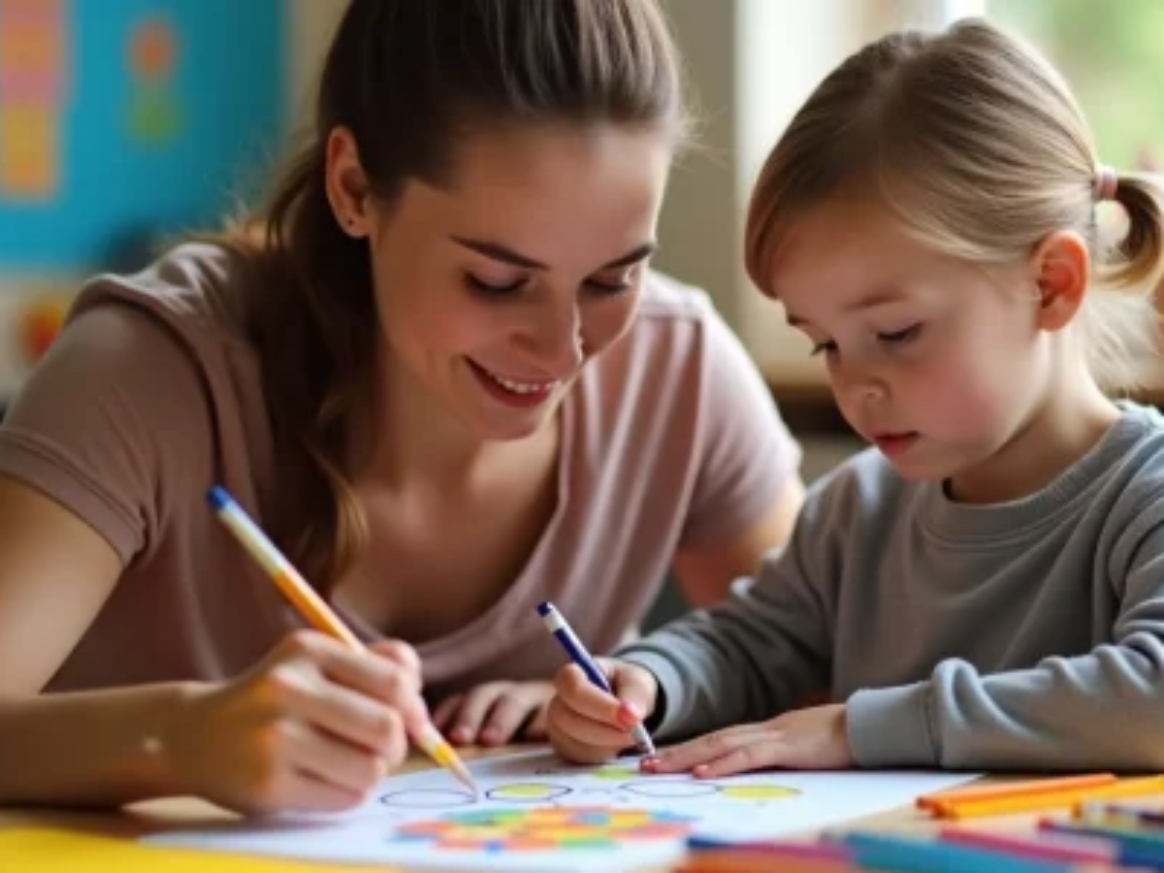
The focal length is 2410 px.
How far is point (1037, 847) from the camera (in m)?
1.060
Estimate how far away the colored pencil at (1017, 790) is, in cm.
119.8
